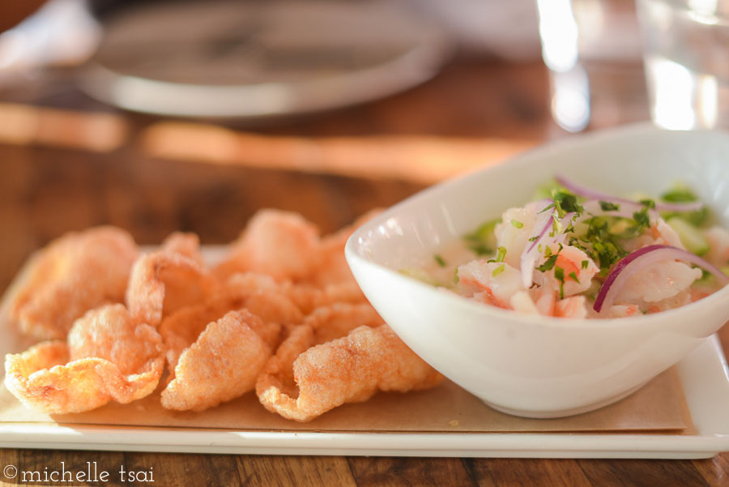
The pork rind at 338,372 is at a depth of 14.8 in.
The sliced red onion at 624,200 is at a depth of 15.9 in.
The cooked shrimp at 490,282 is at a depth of 14.2 in.
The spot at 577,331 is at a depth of 13.4 in.
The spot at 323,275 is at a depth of 18.3 in.
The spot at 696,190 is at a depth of 17.5 in.
